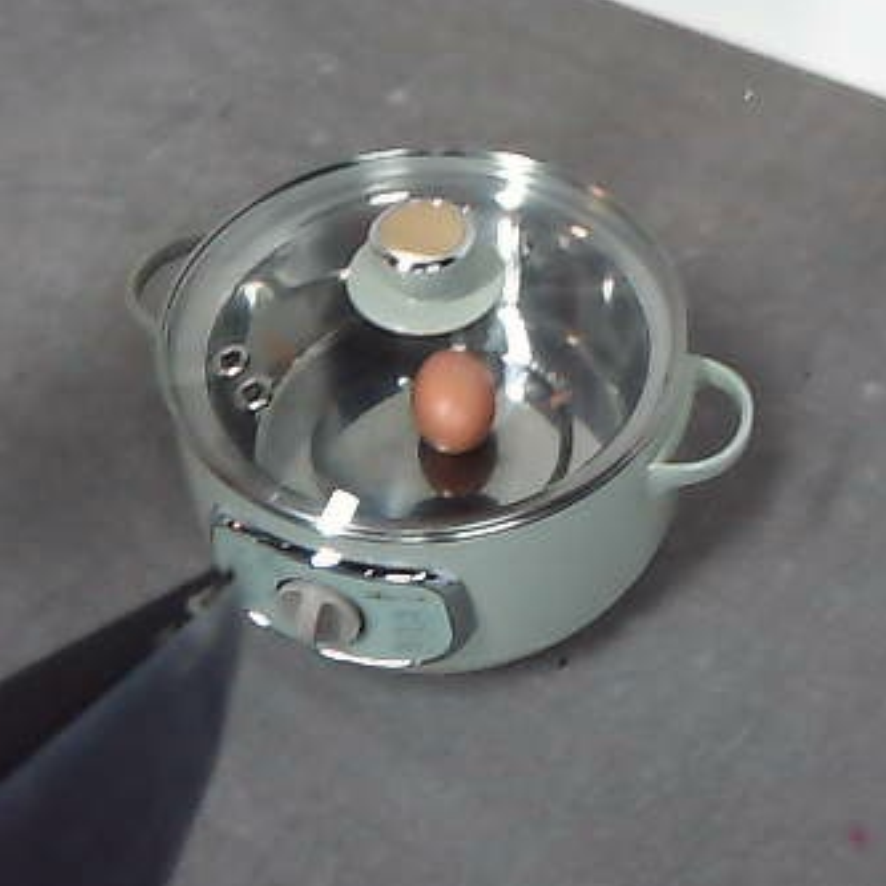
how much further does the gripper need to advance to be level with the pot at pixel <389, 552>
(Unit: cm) 30.9
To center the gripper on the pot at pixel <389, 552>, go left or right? left
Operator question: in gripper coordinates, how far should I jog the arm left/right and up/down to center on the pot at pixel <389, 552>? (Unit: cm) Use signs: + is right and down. -9.0, 17.2
